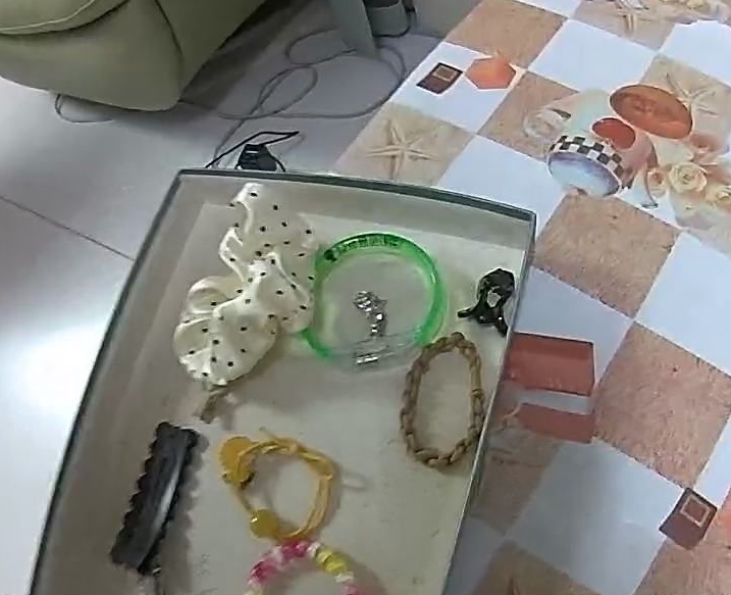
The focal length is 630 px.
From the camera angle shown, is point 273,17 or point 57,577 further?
point 273,17

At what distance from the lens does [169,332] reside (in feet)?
1.169

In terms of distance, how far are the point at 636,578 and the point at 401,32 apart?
3.758ft

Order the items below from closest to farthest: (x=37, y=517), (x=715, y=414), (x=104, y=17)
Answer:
(x=715, y=414) → (x=104, y=17) → (x=37, y=517)

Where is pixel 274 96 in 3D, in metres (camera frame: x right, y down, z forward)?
(-0.185, -0.408, 1.214)

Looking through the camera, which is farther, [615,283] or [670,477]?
[615,283]

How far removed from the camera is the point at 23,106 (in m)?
1.488

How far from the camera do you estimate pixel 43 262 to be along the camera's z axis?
1.210 meters

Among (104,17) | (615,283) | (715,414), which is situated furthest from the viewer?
(104,17)

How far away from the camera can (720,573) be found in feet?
0.777

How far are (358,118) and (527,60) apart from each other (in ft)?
2.551

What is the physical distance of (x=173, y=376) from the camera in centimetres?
34.2

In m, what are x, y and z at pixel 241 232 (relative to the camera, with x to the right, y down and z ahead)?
(-0.061, -0.033, 0.306)

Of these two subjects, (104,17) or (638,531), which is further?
(104,17)

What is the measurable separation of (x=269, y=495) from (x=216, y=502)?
30mm

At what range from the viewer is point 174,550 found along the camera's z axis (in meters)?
0.298

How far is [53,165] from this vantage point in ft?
4.365

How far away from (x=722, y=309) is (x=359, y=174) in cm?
21.8

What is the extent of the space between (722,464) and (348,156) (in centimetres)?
27.3

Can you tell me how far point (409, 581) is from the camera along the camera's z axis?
0.268 meters

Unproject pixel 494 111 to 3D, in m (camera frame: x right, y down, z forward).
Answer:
(0.076, -0.118, 0.374)

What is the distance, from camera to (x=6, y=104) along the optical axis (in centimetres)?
152.8

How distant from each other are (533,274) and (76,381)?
973mm
